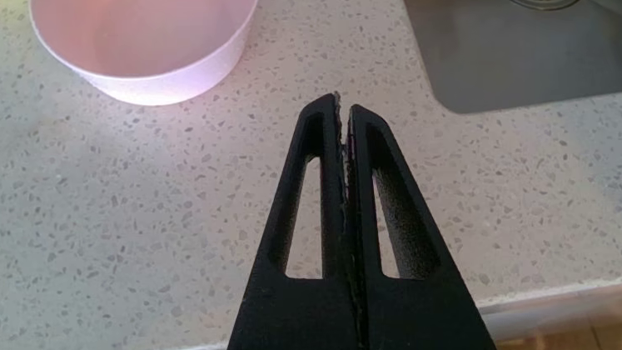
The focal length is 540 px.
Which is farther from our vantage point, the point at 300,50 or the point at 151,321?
the point at 300,50

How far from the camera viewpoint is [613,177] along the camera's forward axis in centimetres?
29.1

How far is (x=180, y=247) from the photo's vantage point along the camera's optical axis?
0.266 meters

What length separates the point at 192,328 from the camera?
0.252 metres

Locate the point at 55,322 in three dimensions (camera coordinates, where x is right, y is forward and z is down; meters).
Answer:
(-0.119, 0.250, 0.068)

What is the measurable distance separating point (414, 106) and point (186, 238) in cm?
14.2

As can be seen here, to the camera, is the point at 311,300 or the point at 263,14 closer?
the point at 311,300

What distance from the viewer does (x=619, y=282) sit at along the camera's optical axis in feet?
0.890

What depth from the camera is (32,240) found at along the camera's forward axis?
0.264 meters

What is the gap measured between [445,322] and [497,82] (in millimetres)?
536

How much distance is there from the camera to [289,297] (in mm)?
86

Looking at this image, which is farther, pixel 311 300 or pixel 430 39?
pixel 430 39

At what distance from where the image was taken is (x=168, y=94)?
274mm

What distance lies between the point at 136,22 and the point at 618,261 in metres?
0.285

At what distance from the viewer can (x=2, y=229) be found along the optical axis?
10.45 inches

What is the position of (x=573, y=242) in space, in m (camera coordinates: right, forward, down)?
(0.129, 0.277, 0.033)

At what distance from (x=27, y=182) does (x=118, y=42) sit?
0.092 meters

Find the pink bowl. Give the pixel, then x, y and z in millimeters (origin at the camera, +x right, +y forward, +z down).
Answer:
[146,0], at (-98, 309, -103)
